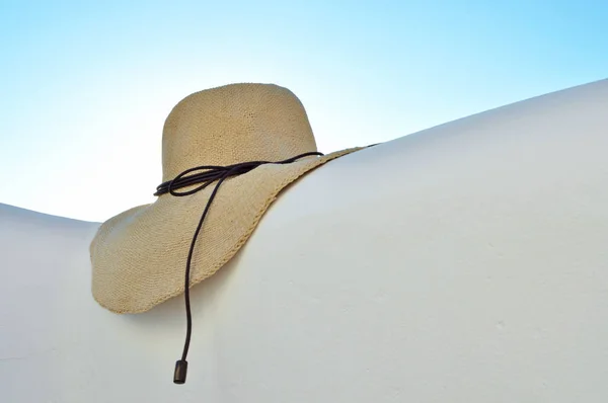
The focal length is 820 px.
Input: Depth of the dangling cord from the viewer?
Output: Roughly 0.965 meters
Input: Longest side of the hat brim — how long?
Output: Roughly 0.339 meters
Input: Find the depth of the hat brim.
Output: Roughly 0.924 meters
